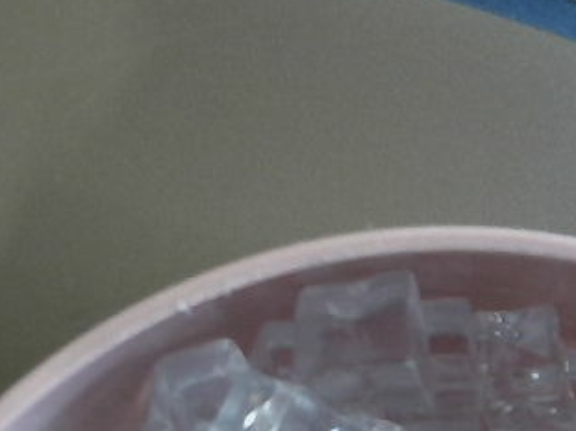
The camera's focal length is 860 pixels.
**does the spot at (300,187) sit closer to the lens than the spot at (489,337) does
True or false?**
False.

